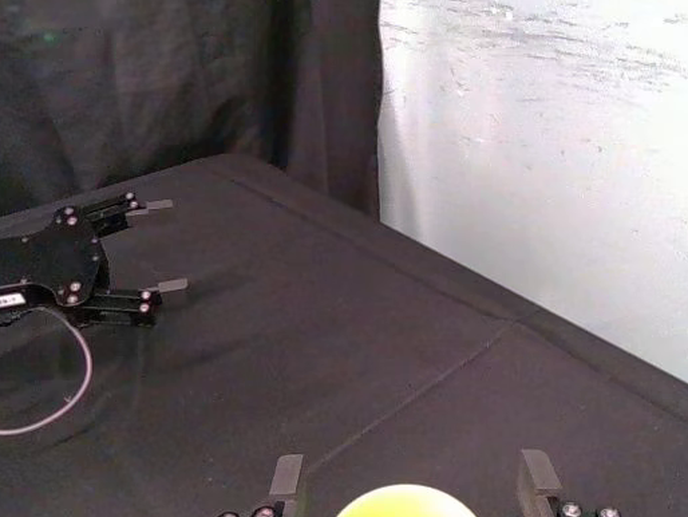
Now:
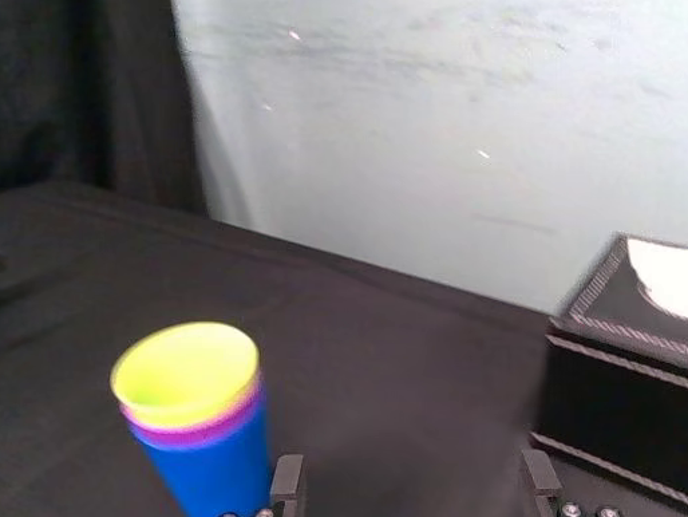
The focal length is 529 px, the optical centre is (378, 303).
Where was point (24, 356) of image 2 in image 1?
[198, 377]
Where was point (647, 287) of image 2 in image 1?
out of view
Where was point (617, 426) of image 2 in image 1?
out of view
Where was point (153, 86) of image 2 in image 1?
[343, 62]
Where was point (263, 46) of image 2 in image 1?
[467, 24]
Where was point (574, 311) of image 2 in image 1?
out of view
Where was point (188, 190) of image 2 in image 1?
[361, 175]
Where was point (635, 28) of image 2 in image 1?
out of view
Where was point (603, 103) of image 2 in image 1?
out of view
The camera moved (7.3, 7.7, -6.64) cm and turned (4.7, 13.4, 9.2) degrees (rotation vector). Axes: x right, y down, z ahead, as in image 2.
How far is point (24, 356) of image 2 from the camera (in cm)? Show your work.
In image 1: (198, 377)
Lens distortion: small
Without the rotation = (198, 377) rotated by (-4.7, -13.4, -9.2) degrees = (61, 476)
Disparity in y = 476 - 356 = 120 px
Pixels from centre = 476 - 303 = 173 px
Depth = (focal length * move down - pixels from centre * move ahead) / disparity = (529 * 7.7 - 173 * (-6.64)) / 120 = (4073.3 - (-1148.72)) / 120 = 5222.02 / 120 = 43.5 cm
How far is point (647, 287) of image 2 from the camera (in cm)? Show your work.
In image 1: out of view, so can't triangulate
Depth ~ 29.2 cm
